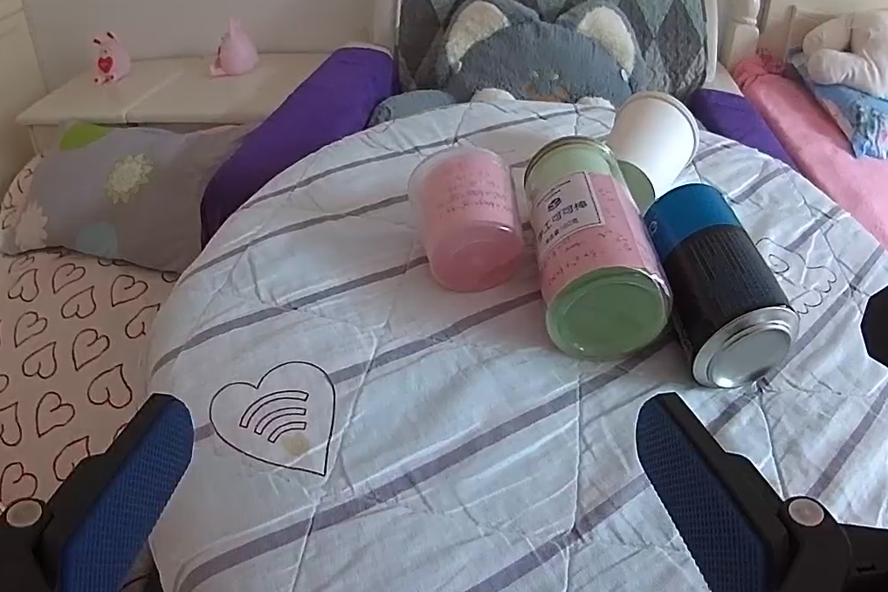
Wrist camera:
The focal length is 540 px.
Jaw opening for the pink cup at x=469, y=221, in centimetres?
Close to 5.9 cm.
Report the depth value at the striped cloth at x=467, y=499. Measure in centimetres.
Around 21.3 cm.
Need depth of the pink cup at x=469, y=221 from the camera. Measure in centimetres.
Estimated at 29.2 cm.
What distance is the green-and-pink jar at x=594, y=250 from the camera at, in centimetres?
25.3 cm or so.
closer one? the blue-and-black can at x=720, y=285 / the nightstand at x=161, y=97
the blue-and-black can
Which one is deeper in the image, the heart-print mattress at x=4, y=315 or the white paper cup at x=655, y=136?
The heart-print mattress sits farther back.
